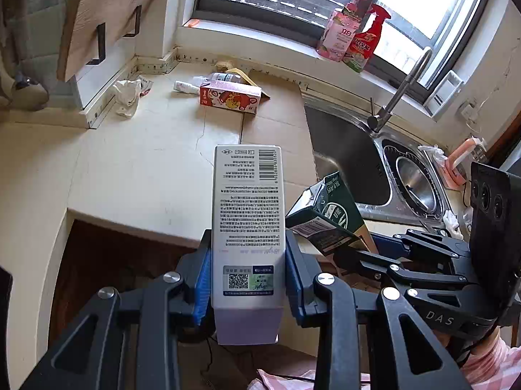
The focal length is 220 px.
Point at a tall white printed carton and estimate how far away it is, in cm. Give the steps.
Position in the image: (247, 225)
Endpoints: (210, 244), (285, 245)
Apparent span = sqrt((285 - 210)**2 + (245 - 244)**2) = 75 px
Physical span ~ 3.6 cm
Depth = focal length * physical span / apparent span = 220 * 3.6 / 75 = 10.6 cm
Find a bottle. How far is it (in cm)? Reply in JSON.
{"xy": [186, 86], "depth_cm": 49.4}
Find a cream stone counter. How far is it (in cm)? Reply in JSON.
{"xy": [138, 171], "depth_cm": 35.7}
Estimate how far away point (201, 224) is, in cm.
33.3
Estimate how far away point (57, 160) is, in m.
0.319
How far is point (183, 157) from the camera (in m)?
0.398
